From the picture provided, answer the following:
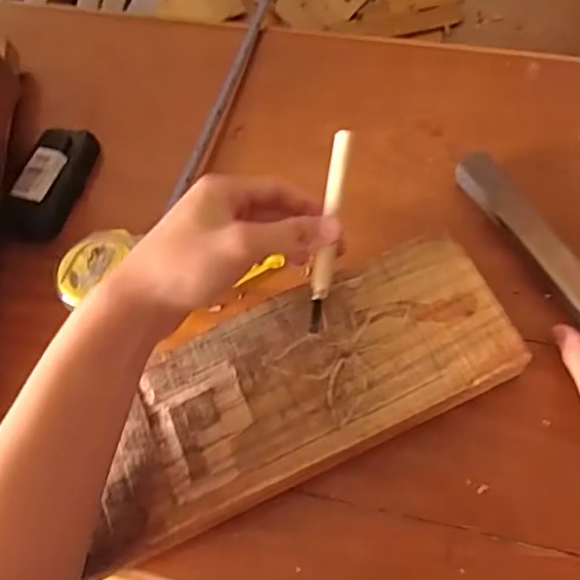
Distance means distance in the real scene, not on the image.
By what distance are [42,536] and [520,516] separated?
0.887 feet

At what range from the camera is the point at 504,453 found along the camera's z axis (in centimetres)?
37.2

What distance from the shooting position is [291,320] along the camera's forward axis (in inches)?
15.33

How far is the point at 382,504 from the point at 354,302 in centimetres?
13.0

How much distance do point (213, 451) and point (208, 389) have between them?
3.8cm

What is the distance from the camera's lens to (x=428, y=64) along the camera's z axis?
0.522 m

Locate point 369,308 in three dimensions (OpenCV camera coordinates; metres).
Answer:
(0.054, 0.012, 0.387)

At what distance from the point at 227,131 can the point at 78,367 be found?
0.289 meters

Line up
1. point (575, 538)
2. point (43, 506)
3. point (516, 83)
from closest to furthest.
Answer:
1. point (43, 506)
2. point (575, 538)
3. point (516, 83)

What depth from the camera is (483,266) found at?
0.438m

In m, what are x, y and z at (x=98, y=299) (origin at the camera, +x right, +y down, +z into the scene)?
(-0.098, 0.004, 0.305)

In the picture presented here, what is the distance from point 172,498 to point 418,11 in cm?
64.4

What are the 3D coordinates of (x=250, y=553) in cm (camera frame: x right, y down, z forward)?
(-2.4, 16.4, 37.2)

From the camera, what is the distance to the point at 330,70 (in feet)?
1.767

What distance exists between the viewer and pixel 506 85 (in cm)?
49.7

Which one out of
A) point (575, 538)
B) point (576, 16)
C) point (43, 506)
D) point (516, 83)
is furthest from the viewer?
point (576, 16)

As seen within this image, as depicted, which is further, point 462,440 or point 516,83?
point 516,83

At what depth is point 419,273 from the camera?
0.393 metres

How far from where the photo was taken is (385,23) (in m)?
0.706

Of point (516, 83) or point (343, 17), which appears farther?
point (343, 17)

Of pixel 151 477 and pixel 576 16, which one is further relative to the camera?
pixel 576 16

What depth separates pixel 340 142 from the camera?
34.9 cm

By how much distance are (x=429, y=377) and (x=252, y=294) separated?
153 millimetres
